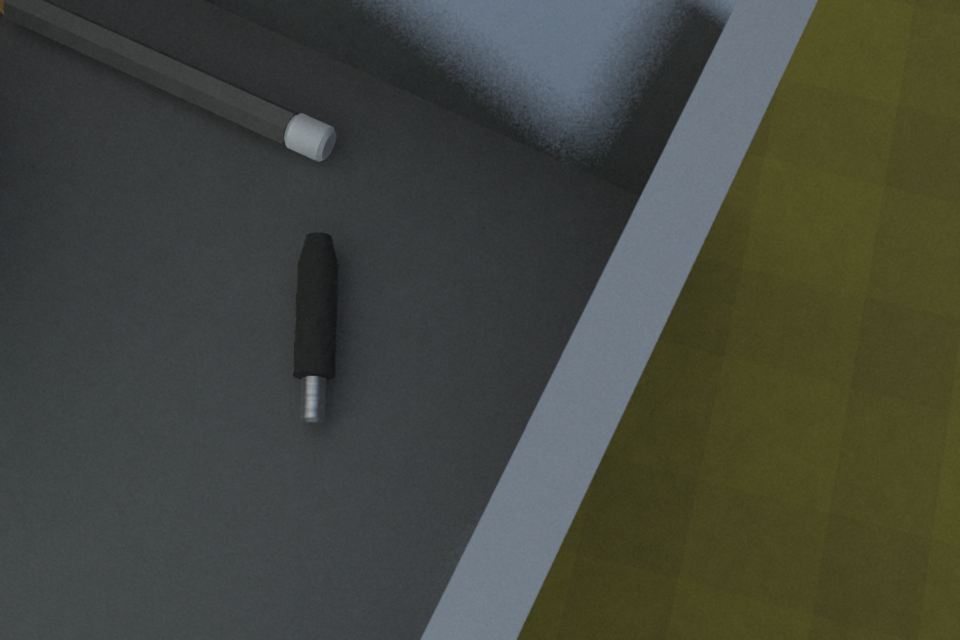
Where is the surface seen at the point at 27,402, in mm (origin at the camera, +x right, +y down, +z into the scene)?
(-102, 19, 260)

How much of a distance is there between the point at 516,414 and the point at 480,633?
129mm

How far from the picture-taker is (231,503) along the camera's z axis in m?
0.253

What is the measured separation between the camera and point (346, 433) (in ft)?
0.847

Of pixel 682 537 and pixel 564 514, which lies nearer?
pixel 564 514

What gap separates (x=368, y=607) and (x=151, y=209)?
0.107 metres

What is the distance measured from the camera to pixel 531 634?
0.248m

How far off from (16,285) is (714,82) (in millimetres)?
181

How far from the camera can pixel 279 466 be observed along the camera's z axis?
0.840 feet

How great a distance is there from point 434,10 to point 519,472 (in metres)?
0.136

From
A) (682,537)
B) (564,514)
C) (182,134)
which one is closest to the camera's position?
(564,514)

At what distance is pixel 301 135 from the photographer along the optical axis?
0.891ft

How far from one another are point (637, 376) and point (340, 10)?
0.502 ft

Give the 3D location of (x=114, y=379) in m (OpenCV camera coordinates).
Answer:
(-0.083, 0.013, 0.262)

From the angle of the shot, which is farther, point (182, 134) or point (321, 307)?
point (182, 134)

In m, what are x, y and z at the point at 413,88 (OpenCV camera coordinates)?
(-0.016, -0.056, 0.282)

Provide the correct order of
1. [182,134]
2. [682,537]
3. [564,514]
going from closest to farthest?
[564,514] → [682,537] → [182,134]

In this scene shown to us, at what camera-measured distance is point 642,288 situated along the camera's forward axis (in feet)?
0.476

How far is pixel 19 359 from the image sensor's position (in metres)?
0.263

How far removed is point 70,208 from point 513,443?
4.68 inches

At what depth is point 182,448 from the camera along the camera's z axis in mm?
257

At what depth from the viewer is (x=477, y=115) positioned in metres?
0.278
